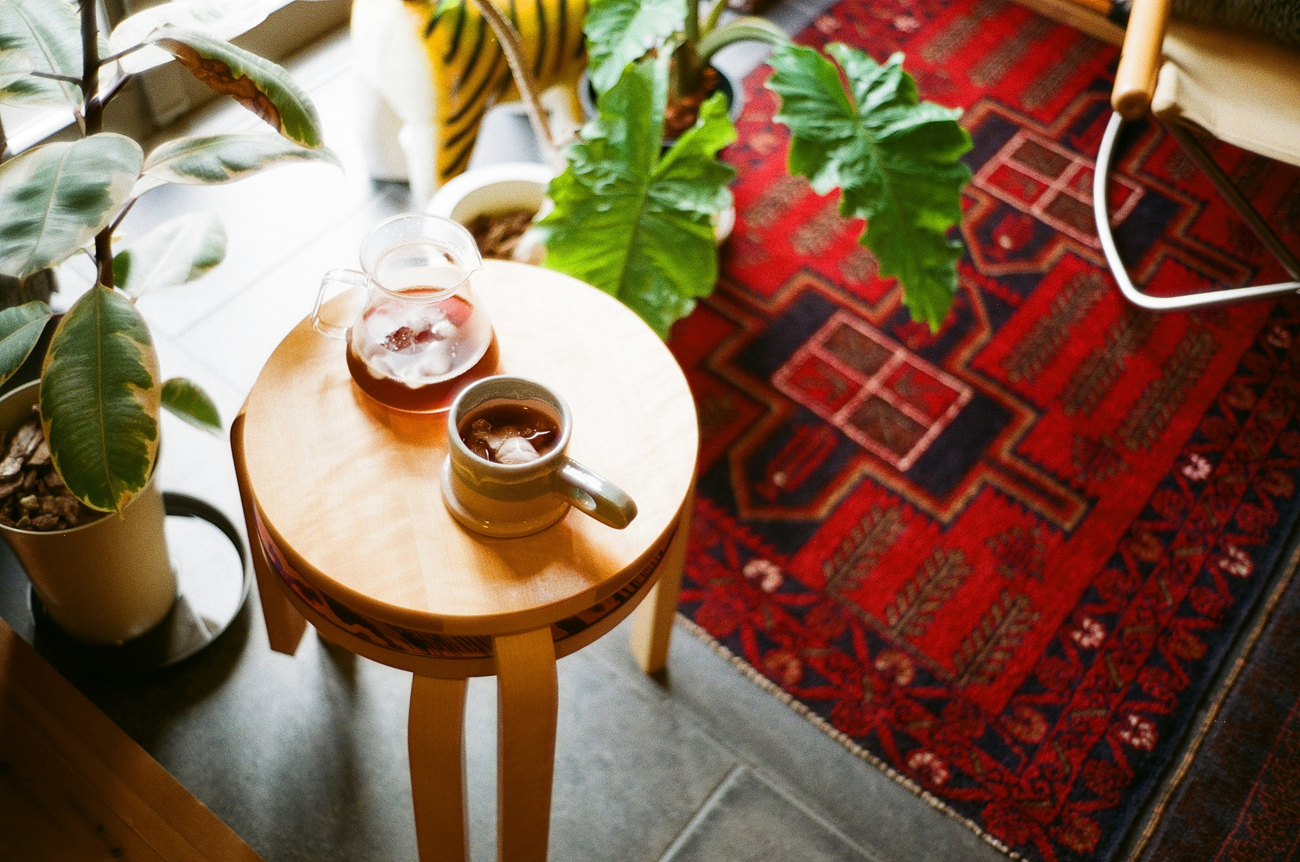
Prompt: How far does the camera sit from the ceramic mug?
Response: 1.03 metres

Prompt: How far back is the green leaf @ (879, 163) relative to the glass pitcher @ (411, 315), as seen by the camera?
Response: 0.29 metres

Prompt: Which one is more distant from the lens: the light wood tabletop or the round black tray?
Response: the round black tray

Prompt: What's the 3D distance the round black tray @ (195, 598) to the ceramic mug @ (528, 480)?
Response: 0.60 metres

Prompt: Measured from the camera, is the spot at pixel (586, 159) farther than the white planter @ (516, 195)? (yes/no)
Response: no

